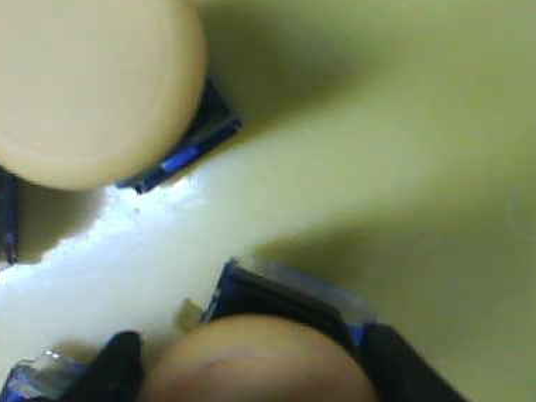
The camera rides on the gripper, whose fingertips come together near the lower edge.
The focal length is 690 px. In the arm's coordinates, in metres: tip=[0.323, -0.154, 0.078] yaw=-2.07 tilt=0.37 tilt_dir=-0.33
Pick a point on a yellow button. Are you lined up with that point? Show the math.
Yellow button: pixel (78, 47)
Spot straight below the gripper: (268, 384)
Gap right in the image ≈ -0.026 m
Gap up in the image ≈ 0.054 m
Image right, in the arm's axes = (cos(yaw), sin(yaw)) = (cos(-2.07), sin(-2.07)) = (-0.479, -0.878)
Image up, in the arm's axes = (-sin(yaw), cos(yaw)) = (0.878, -0.479)
Move = gap right × image right + gap up × image up = -0.026 × (-0.479, -0.878) + 0.054 × (0.878, -0.479) = (0.060, -0.003) m
Target = tip + move = (0.323, -0.154) + (0.060, -0.003) = (0.383, -0.157) m
Length of the move = √(0.060² + (-0.003)²) = 0.060 m
Lined up (within 0.02 m)? 0.060 ≥ 0.02, so no
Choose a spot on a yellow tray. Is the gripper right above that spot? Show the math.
Yellow tray: pixel (457, 58)
Spot straight below the gripper: (268, 384)
Gap right in the image ≈ 0.046 m
Gap up in the image ≈ 0.066 m
Image right, in the arm's axes = (cos(yaw), sin(yaw)) = (cos(-2.07), sin(-2.07)) = (-0.479, -0.878)
Image up, in the arm's axes = (-sin(yaw), cos(yaw)) = (0.878, -0.479)
Move = gap right × image right + gap up × image up = 0.046 × (-0.479, -0.878) + 0.066 × (0.878, -0.479) = (0.036, -0.072) m
Target = tip + move = (0.323, -0.154) + (0.036, -0.072) = (0.359, -0.226) m
Length of the move = √(0.036² + (-0.072)²) = 0.080 m
Lined up (within 0.02 m)? 0.080 ≥ 0.02, so no
